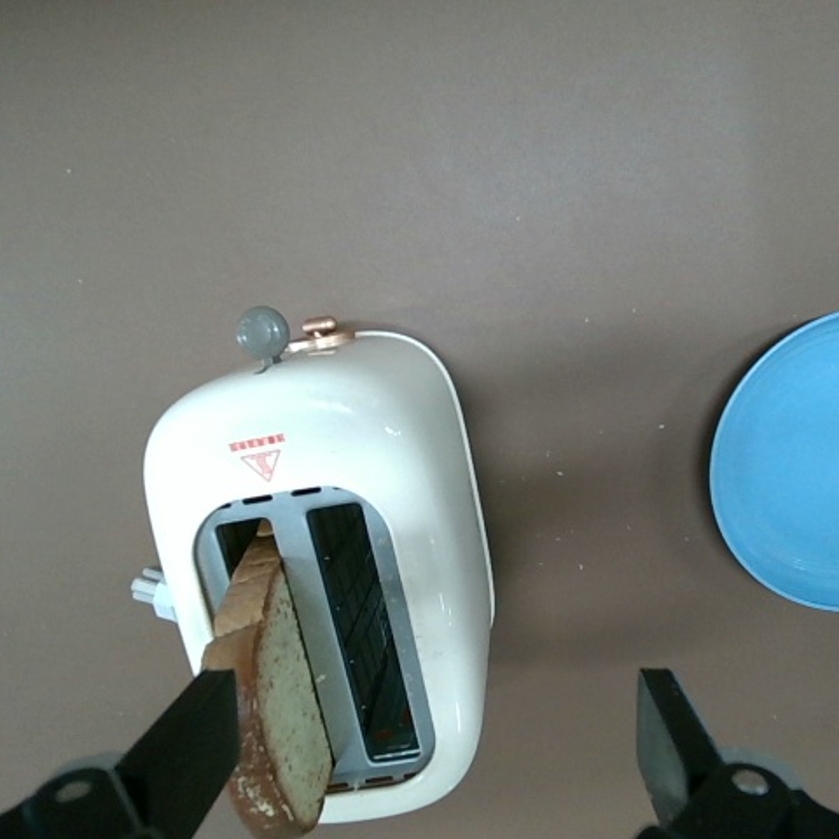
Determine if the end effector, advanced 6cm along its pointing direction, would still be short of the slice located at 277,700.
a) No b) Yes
b)
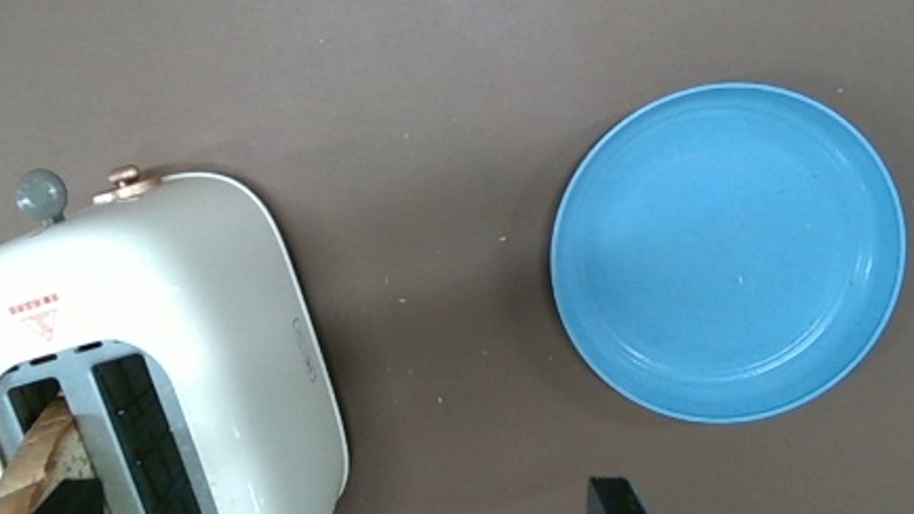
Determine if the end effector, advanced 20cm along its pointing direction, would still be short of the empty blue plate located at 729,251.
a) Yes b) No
a)
